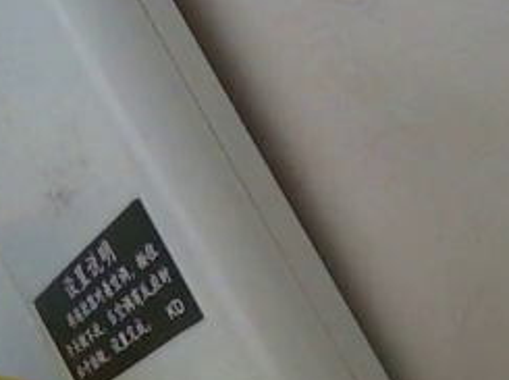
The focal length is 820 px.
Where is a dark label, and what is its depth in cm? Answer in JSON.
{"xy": [119, 300], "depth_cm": 10.9}
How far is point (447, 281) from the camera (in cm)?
9.6
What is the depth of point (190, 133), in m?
0.098
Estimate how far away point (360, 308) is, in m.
0.106
